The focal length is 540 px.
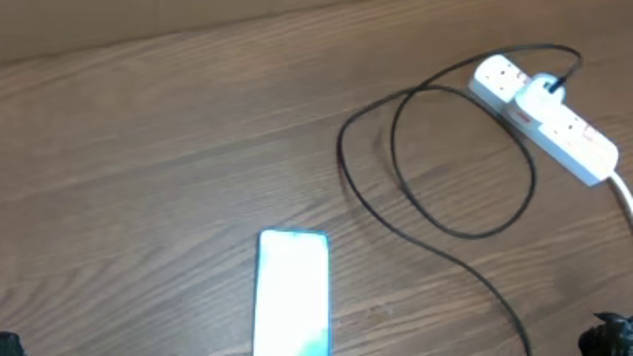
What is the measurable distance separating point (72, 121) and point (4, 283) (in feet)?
0.607

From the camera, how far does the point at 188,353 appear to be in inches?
20.30

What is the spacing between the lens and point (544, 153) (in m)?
0.705

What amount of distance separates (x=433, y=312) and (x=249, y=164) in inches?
10.14

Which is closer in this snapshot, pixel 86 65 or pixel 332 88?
pixel 86 65

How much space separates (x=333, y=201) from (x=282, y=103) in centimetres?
13.6

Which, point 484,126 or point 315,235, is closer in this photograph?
point 315,235

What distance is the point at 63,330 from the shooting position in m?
0.498

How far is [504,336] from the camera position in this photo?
1.950ft

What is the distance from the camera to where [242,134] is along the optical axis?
0.621 m

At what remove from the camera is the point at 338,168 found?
631 millimetres

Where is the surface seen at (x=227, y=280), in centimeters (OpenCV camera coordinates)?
(-9.2, 10.5, 55.2)

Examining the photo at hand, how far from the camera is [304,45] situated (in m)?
0.692

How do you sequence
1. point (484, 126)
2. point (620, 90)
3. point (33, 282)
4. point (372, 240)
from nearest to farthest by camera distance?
point (33, 282) → point (372, 240) → point (484, 126) → point (620, 90)

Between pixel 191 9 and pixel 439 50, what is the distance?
33.4 centimetres

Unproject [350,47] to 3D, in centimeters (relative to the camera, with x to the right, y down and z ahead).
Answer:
(4.3, -17.1, 70.6)

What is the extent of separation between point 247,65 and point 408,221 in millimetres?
270

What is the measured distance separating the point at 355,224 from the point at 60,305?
31.5 centimetres

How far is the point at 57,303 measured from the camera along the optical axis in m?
0.506

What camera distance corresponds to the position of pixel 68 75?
0.603 metres

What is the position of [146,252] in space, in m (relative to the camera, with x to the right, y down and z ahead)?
(-0.174, 0.076, 0.544)

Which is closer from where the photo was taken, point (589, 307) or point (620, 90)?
point (589, 307)

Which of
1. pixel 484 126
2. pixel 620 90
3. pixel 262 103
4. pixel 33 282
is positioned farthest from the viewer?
pixel 620 90
